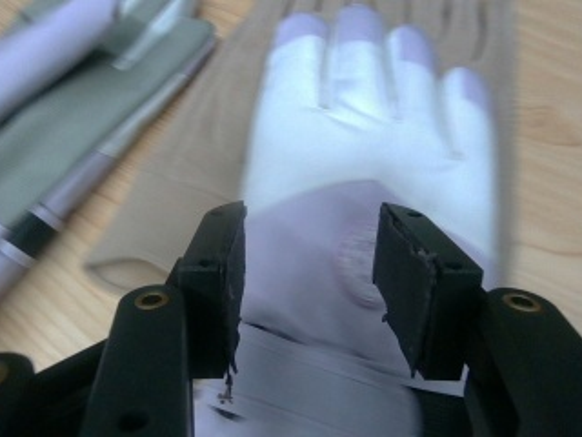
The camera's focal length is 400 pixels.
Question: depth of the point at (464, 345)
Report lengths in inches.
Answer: 2.9 in.

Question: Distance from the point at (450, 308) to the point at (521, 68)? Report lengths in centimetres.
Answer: 22.6 cm.

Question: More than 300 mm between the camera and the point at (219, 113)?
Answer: No.

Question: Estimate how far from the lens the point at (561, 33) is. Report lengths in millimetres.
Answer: 253 mm.

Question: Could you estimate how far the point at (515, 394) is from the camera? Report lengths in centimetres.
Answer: 5.3 cm.

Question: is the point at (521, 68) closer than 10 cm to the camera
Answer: No.

